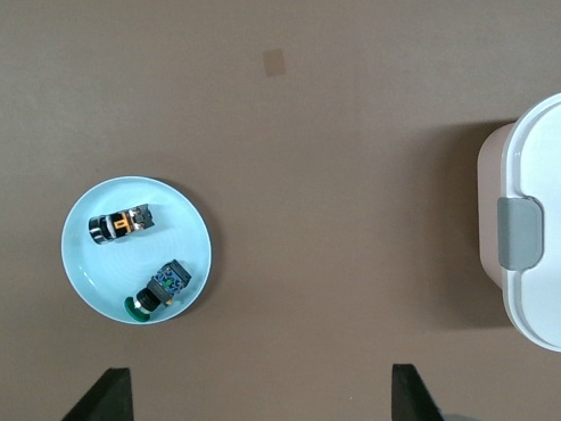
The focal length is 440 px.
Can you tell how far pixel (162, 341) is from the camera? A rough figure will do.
57cm
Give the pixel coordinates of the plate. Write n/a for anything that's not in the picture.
(188, 236)
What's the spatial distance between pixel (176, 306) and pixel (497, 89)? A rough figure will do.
46cm
